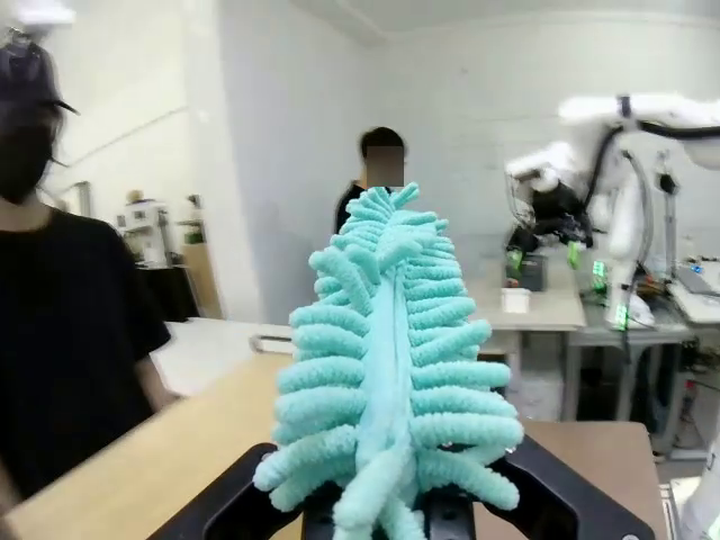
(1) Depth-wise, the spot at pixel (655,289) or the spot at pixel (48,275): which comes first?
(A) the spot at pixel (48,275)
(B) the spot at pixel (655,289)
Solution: A
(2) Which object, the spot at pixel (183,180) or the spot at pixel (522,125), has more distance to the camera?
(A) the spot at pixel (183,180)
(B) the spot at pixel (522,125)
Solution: A
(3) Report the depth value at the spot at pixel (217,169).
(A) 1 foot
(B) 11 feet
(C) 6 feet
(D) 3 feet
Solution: C
